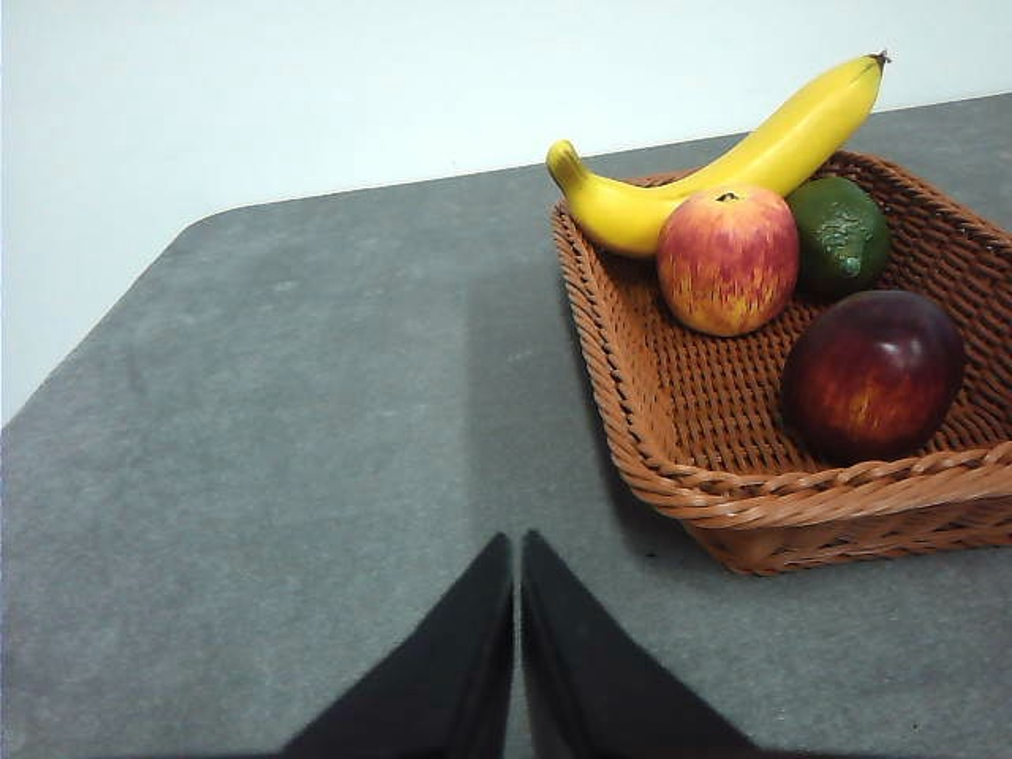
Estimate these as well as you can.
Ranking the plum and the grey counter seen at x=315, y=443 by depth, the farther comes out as the grey counter.
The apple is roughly 0.069 metres across.
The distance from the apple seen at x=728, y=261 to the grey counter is 0.221 metres.
